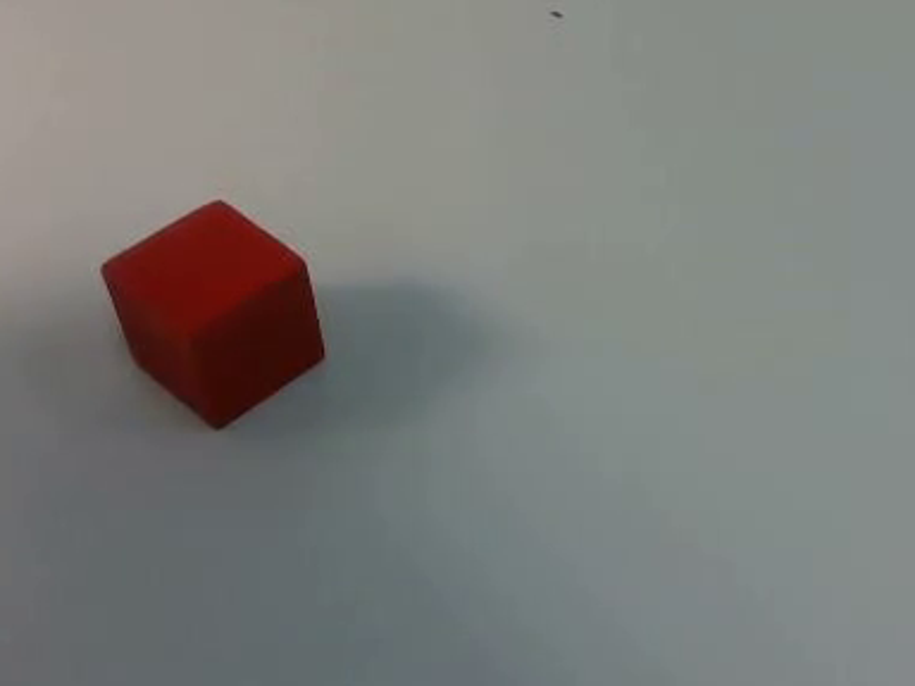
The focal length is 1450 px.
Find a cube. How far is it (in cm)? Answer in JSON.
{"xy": [215, 313], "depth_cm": 47.6}
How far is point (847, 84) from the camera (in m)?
0.637
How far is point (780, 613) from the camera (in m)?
0.457
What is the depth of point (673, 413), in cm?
51.2
